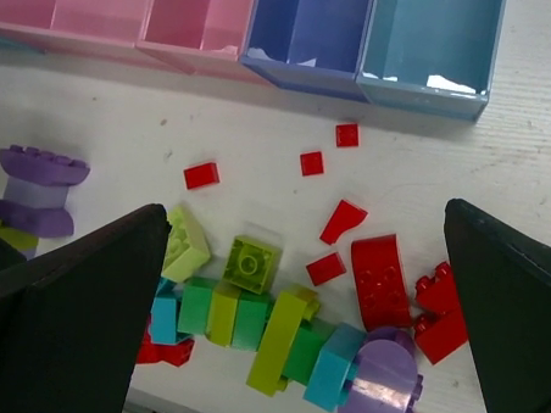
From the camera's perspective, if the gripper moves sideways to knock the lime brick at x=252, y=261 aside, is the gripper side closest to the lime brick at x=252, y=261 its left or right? left
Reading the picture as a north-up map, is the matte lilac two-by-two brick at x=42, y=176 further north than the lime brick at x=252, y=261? yes
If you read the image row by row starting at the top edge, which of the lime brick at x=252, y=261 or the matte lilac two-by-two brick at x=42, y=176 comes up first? the matte lilac two-by-two brick
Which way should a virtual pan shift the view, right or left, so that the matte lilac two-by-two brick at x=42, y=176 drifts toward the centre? left
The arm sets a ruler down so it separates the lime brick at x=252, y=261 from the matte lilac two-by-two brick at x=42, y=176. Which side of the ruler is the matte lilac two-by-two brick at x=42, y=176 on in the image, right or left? left
